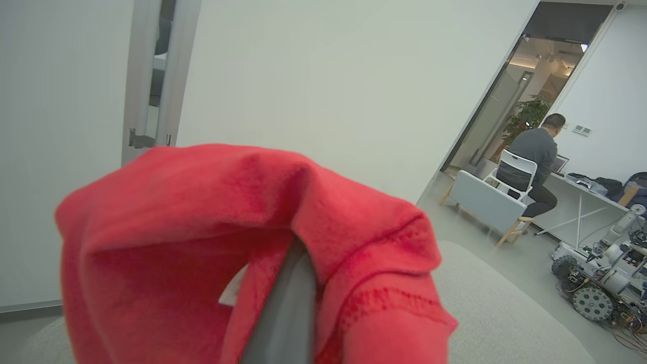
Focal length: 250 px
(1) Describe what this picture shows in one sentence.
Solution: A bunched red cloth hangs over a grey gripper in the foreground, while behind it a person sits on a white chair at a desk in a white-walled room, with a wheeled robot at the right edge.
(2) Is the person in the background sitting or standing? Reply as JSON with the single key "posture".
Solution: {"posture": "sitting"}
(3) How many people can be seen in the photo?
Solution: There is one person in the photo.
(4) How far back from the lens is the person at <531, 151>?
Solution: 2.12 m
